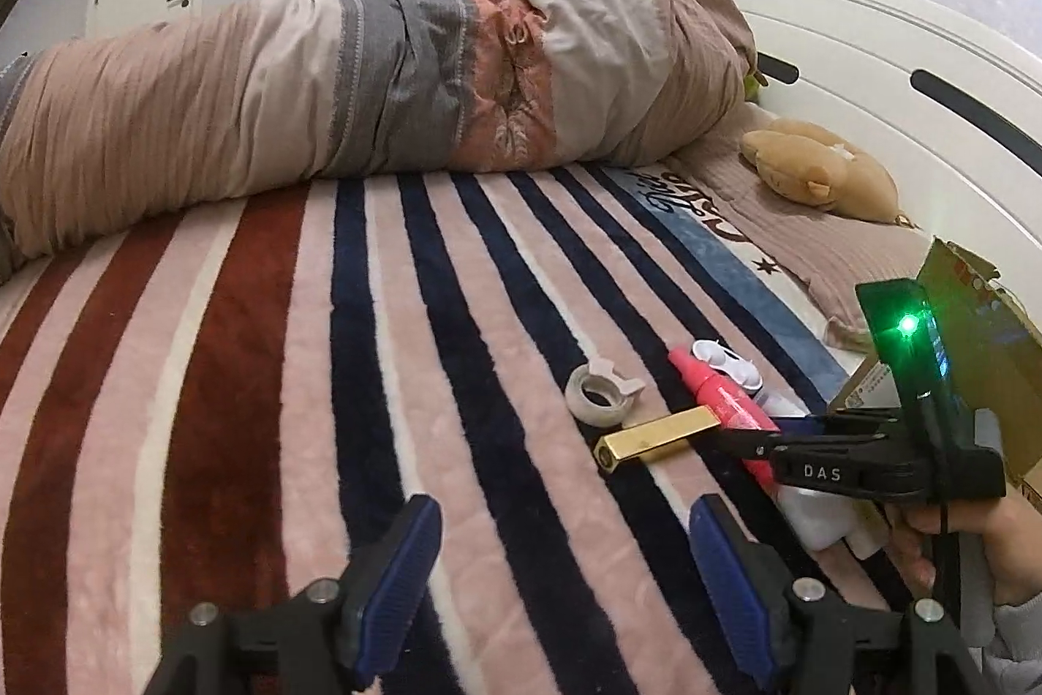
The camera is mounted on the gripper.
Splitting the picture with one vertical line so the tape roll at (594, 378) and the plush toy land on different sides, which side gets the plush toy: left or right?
right
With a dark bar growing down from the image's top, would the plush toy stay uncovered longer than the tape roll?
no
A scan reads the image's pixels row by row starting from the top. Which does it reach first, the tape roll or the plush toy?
the plush toy
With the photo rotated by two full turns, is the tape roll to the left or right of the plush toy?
left
